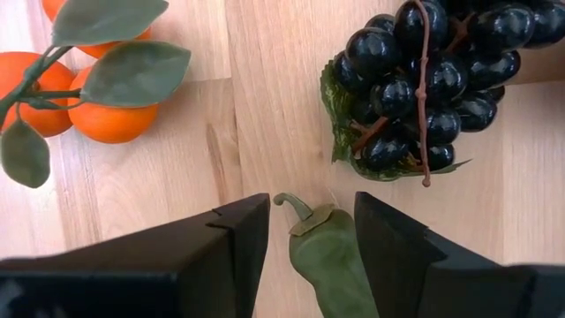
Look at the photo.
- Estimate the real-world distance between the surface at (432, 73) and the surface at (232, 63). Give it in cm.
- About 10.1 cm.
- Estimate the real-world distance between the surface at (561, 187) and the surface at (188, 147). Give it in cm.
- About 20.1 cm.
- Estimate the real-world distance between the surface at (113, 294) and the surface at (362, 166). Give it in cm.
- About 11.4 cm.
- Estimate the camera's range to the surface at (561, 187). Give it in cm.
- About 14.7 cm.
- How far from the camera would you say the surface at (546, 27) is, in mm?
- About 102 mm.
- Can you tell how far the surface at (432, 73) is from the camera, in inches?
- About 4.1 in.
